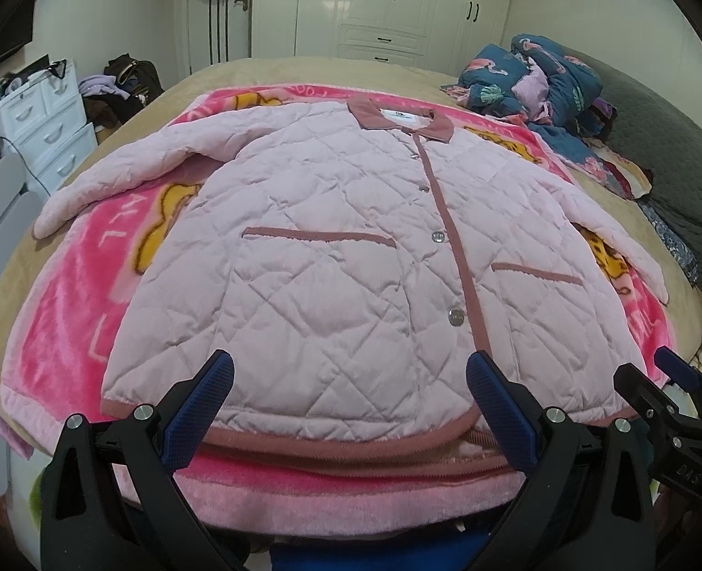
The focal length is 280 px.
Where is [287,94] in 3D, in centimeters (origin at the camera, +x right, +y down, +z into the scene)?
(-16.3, -49.4, 60.0)

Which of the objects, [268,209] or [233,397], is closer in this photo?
[233,397]

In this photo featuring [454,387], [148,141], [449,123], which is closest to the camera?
[454,387]

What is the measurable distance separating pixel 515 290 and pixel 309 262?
0.20 m

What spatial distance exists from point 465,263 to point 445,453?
178 mm

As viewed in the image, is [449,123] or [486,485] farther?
[449,123]

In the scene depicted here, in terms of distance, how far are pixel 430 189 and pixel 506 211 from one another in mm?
115

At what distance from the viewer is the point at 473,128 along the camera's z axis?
638 mm

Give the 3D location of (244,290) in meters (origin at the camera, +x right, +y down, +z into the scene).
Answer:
(-0.084, 0.005, 0.213)

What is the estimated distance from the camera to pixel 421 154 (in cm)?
42.8

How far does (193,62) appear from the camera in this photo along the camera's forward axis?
6.759 feet

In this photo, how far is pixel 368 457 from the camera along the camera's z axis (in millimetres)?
163

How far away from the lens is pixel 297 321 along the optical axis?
201 mm

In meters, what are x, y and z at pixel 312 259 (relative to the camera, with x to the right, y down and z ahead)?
(-0.032, -0.022, 0.237)

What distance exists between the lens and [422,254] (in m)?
0.26

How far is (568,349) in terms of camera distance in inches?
7.91

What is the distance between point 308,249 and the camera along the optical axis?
24.5cm

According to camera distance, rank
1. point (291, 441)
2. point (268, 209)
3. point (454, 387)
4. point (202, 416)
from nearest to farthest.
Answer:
point (202, 416), point (291, 441), point (454, 387), point (268, 209)

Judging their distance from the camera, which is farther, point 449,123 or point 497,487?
point 449,123

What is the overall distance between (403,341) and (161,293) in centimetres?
19.7

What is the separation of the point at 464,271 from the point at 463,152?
325 millimetres

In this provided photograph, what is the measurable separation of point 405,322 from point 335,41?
2.73 metres

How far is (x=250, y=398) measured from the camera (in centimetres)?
16.7
